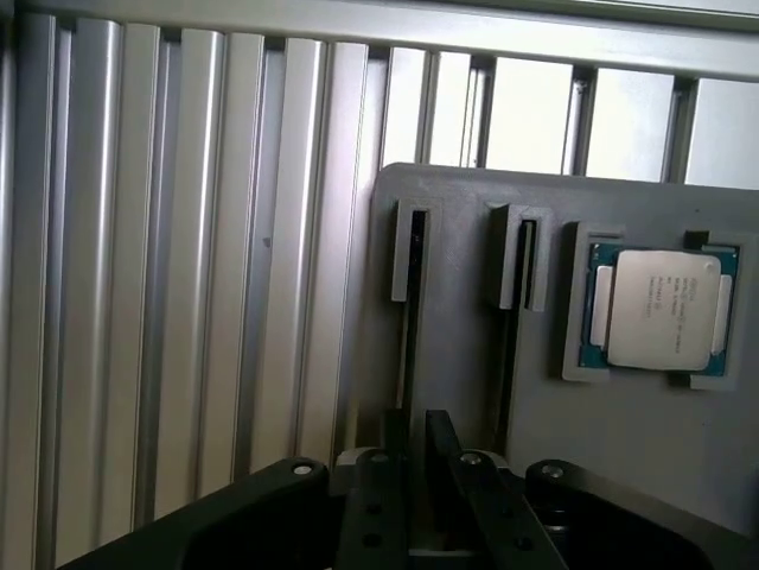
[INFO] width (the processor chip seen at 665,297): 37 mm
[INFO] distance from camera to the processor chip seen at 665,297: 164 mm
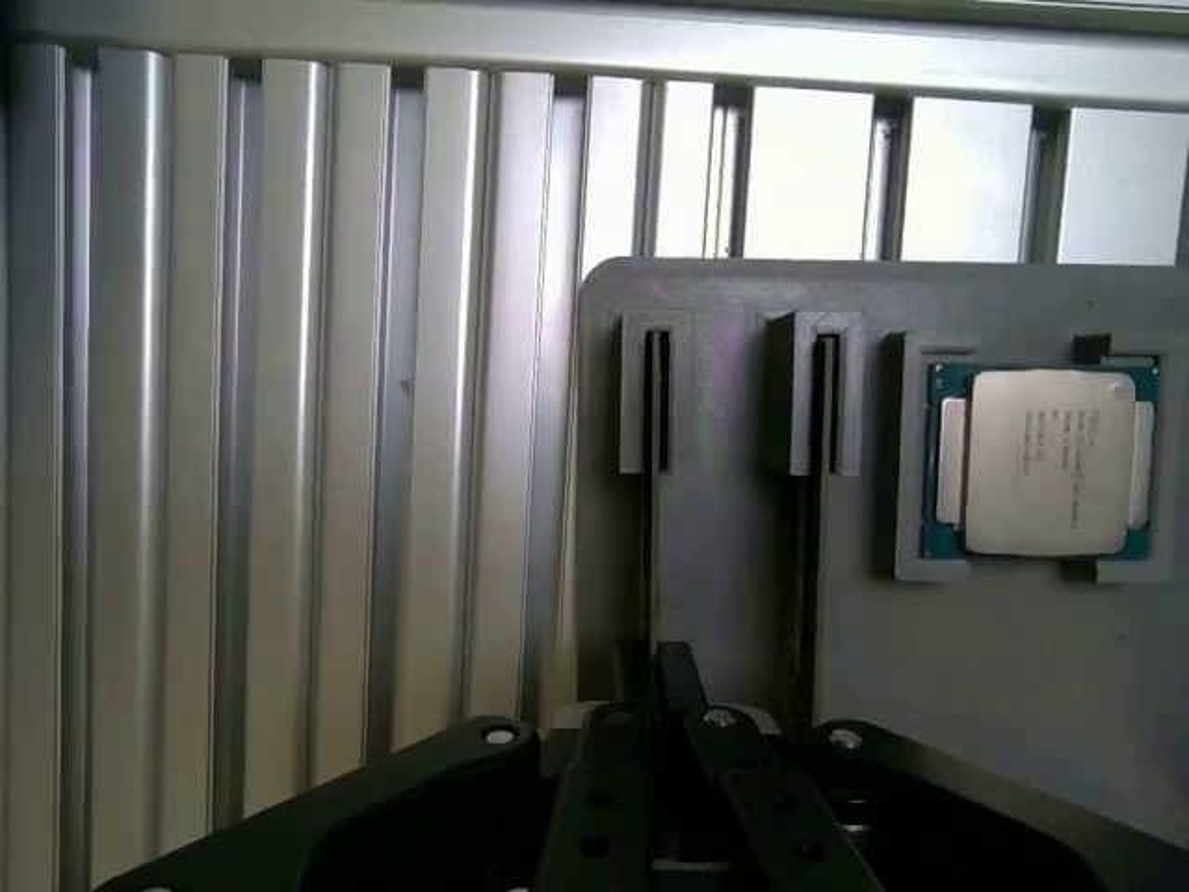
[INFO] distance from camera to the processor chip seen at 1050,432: 162 mm
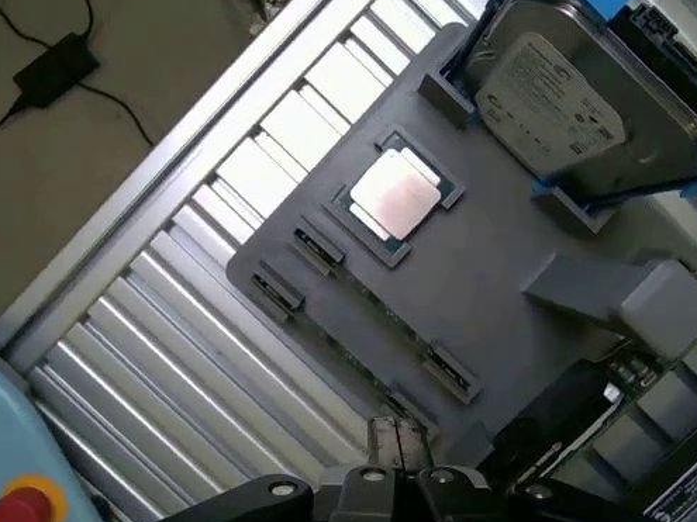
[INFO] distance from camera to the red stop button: 296 mm
